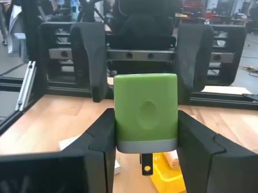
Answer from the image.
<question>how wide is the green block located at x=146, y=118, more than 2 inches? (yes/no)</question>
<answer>no</answer>
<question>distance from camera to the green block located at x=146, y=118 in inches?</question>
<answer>3.3 inches</answer>
